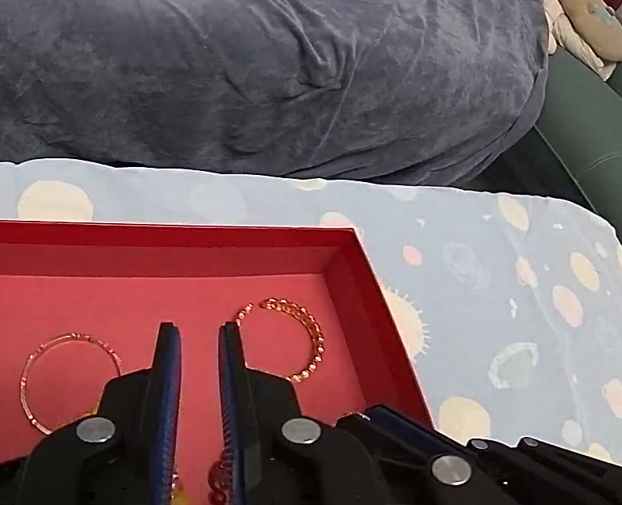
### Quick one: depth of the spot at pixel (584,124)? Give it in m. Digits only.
1.061

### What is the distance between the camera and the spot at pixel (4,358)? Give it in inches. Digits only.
8.4

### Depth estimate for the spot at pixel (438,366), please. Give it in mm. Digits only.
337

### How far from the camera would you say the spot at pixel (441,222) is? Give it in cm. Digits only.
44.2

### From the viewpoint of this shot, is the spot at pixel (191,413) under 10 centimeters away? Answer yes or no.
No

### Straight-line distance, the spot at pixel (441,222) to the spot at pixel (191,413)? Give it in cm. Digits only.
29.1

